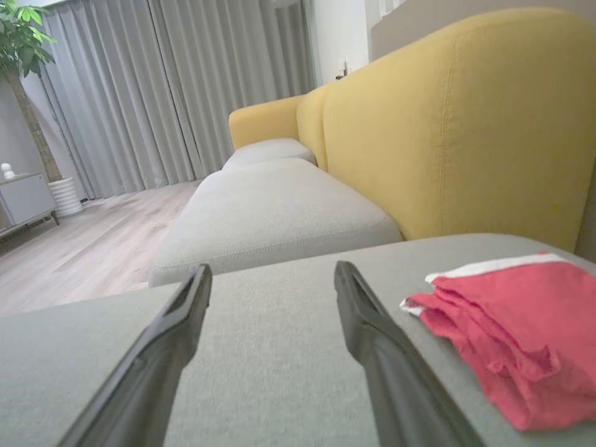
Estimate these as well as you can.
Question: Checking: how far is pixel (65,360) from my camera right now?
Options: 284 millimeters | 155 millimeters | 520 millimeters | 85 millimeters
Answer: 284 millimeters

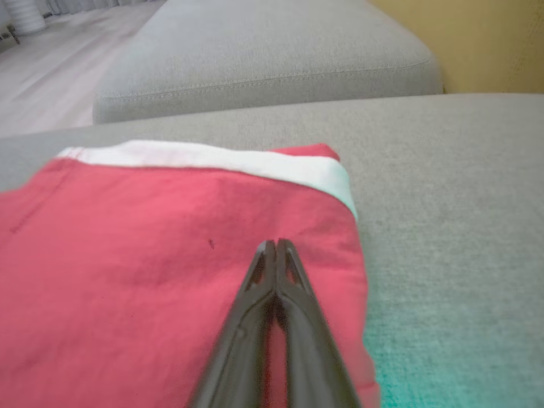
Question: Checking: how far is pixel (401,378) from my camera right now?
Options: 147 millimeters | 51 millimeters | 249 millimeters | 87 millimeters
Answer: 87 millimeters

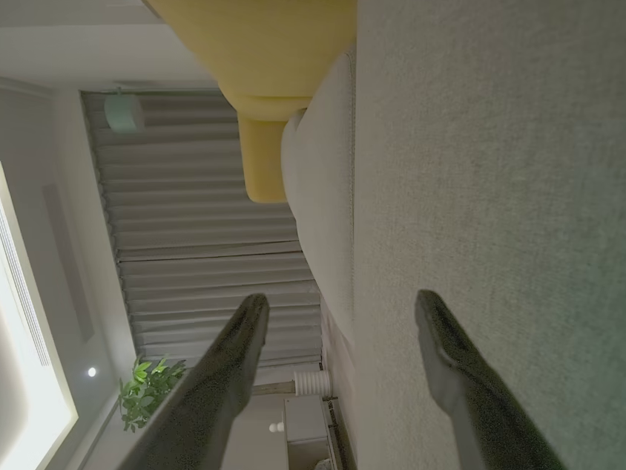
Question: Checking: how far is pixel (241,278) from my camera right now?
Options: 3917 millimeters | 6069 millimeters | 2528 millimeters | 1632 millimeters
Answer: 3917 millimeters

